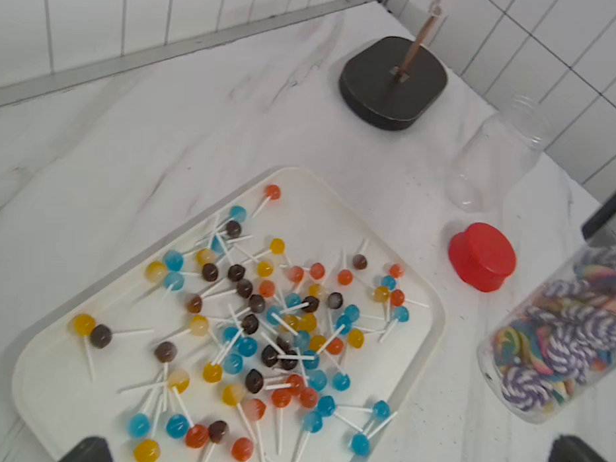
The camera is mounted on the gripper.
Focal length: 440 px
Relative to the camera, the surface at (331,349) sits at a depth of 37.1cm.
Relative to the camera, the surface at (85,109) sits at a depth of 42.1cm.
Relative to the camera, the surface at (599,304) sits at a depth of 22.6cm.
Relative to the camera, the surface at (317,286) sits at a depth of 39.3cm.
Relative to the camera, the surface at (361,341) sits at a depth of 38.4cm.
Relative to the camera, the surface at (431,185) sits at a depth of 54.3cm.
